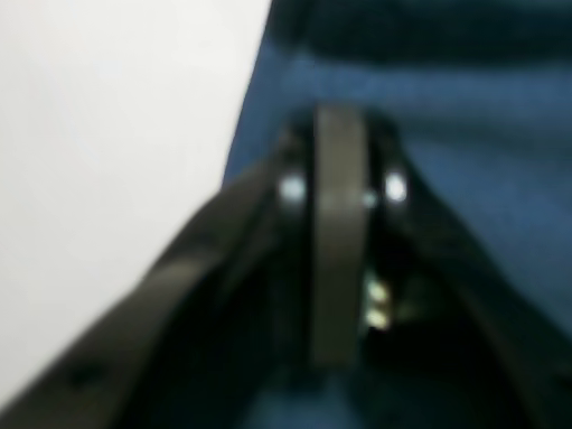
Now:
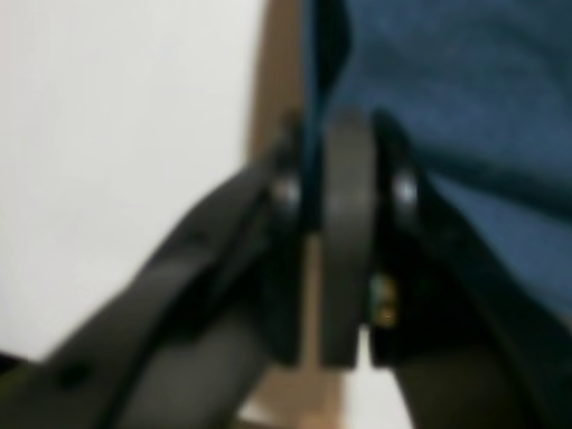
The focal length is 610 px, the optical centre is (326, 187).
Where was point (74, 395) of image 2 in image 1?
on the gripper
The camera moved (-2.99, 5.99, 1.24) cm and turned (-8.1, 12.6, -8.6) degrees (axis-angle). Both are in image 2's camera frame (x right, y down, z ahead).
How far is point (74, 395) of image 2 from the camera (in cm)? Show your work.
Match in image 1: it moves with the camera, so can't triangulate
Depth by eye ≈ 5.9 cm
